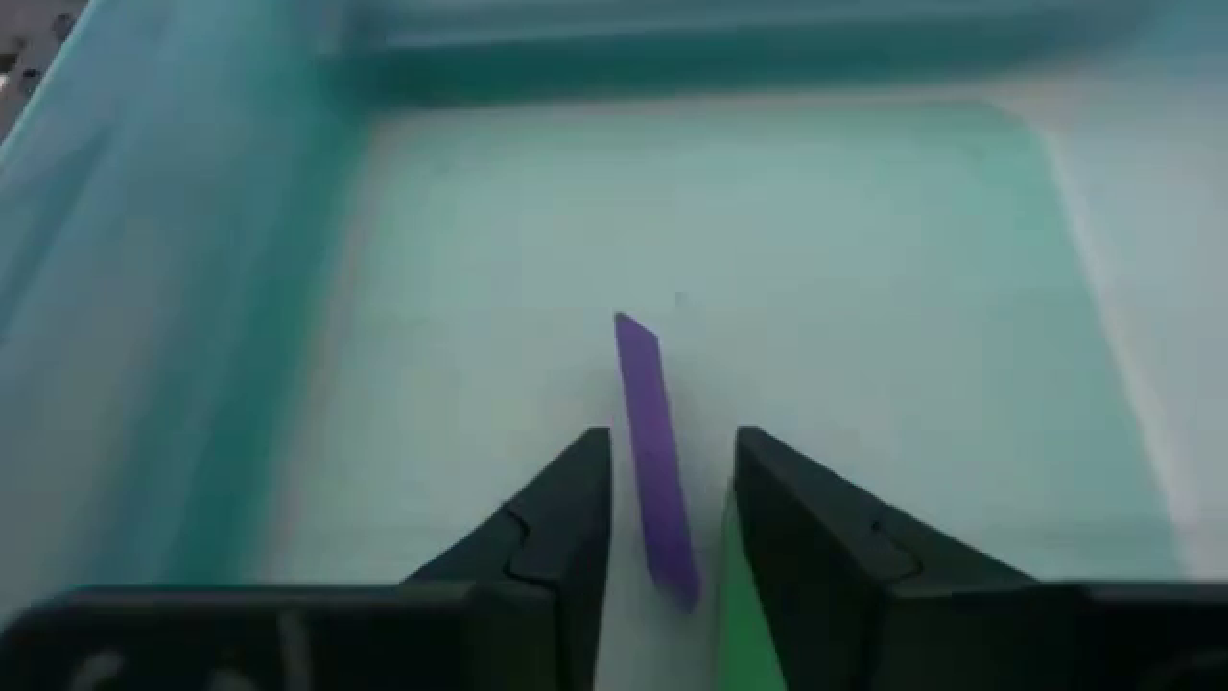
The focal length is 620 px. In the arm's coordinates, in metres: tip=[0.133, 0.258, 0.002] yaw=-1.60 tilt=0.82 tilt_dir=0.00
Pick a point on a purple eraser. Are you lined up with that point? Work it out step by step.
Purple eraser: pixel (653, 457)
Where the gripper would land, going straight down: (673, 479)
Gap right in the picture ~ -0.003 m
Gap up in the picture ~ 0.004 m
Picture right, in the arm's axes = (cos(yaw), sin(yaw)) = (cos(-1.60), sin(-1.60)) = (-0.029, -1.000)
Picture up, in the arm's axes = (-sin(yaw), cos(yaw)) = (1.000, -0.029)
Move = gap right * picture right + gap up * picture up = -0.003 * (-0.029, -1.000) + 0.004 * (1.000, -0.029) = (0.004, 0.003) m
New position = tip + move = (0.133, 0.258) + (0.004, 0.003) = (0.137, 0.261) m
Length of the move = sqrt(0.004**2 + 0.003**2) = 0.005 m
Lined up (within 0.02 m)? 0.005 < 0.02, so yes
